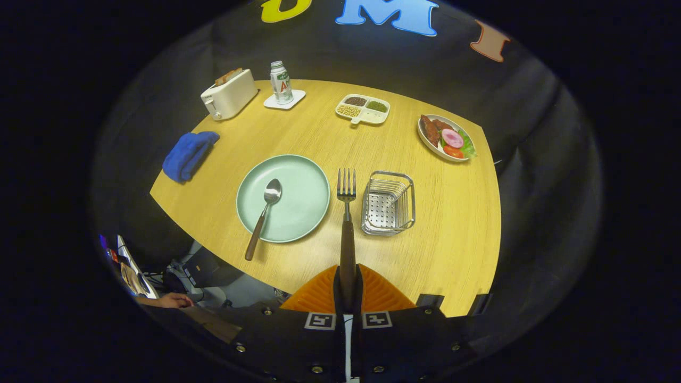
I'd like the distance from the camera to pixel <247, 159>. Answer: 397 mm
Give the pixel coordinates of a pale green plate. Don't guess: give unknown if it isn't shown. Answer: <298, 175>
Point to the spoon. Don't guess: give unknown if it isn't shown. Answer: <264, 214>
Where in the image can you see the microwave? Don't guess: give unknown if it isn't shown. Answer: unknown
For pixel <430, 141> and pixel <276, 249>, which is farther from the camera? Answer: pixel <430, 141>
